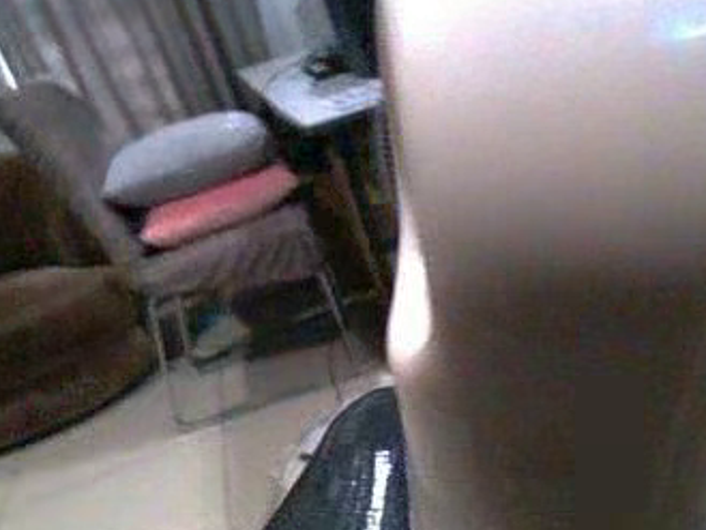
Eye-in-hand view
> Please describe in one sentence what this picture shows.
The picture shows a tilted, blurry view of a room with stacked cushions on a chair, a small table, curtains and brown furniture, partly blocked by a large pale surface close to the camera.
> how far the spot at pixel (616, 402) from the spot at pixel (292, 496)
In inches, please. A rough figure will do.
around 1 inch
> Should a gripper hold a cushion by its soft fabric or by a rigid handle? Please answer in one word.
Fabric
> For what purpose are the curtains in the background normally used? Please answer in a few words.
Covering a window
